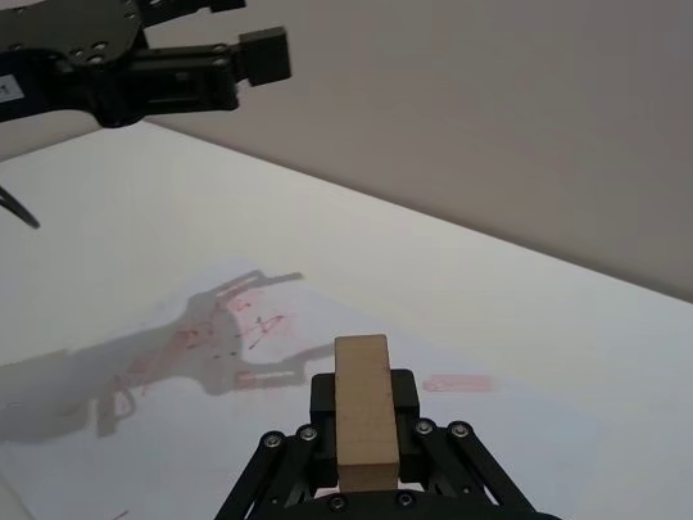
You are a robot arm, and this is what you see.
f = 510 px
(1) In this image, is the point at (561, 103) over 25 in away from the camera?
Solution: No
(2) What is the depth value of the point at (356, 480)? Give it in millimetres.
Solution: About 140 mm from the camera.
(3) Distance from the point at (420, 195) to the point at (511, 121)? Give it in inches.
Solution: Around 4.6 in, point to point.
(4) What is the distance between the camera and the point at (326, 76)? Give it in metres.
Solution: 0.464 m.
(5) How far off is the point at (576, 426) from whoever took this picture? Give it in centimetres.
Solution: Around 27.5 cm.
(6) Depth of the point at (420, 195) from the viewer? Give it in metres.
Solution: Somewhere near 0.463 m.
